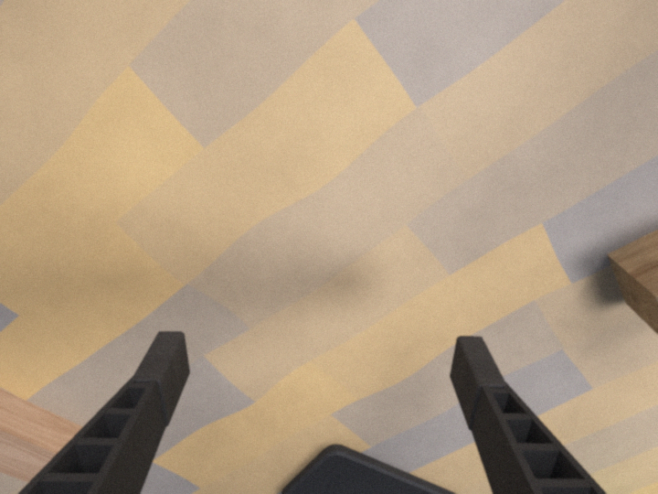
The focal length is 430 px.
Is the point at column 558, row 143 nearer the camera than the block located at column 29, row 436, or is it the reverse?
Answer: the point at column 558, row 143
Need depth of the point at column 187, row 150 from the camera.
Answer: ~0.184m
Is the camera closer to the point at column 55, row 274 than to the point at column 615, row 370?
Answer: yes
